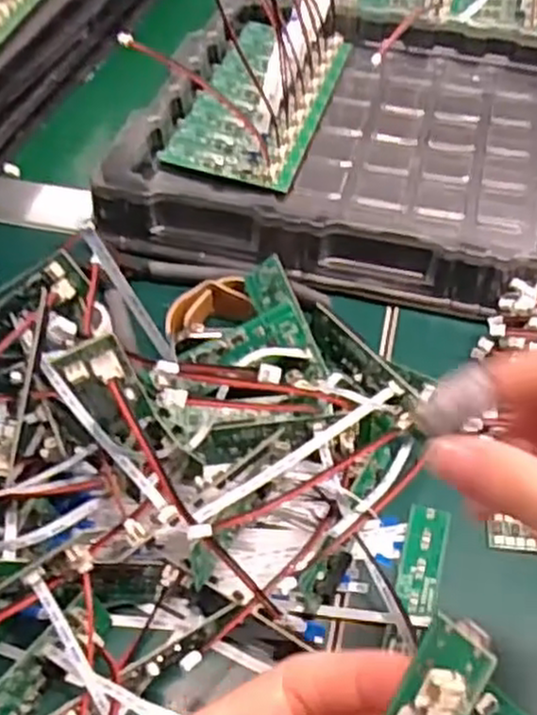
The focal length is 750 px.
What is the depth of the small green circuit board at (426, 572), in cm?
31.9
